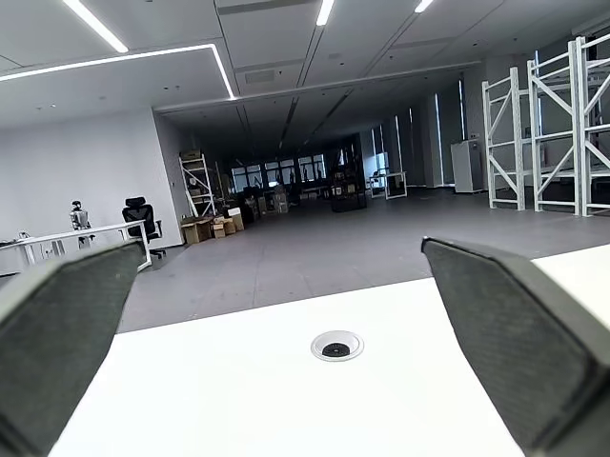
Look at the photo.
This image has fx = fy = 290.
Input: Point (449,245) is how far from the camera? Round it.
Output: Approx. 3 in.
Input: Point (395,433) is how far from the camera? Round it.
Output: Approx. 9 in.
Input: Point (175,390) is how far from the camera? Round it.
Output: Approx. 13 in.
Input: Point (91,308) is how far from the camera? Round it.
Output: Approx. 3 in.
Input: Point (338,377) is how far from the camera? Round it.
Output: Approx. 12 in.
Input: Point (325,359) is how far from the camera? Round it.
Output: Approx. 13 in.
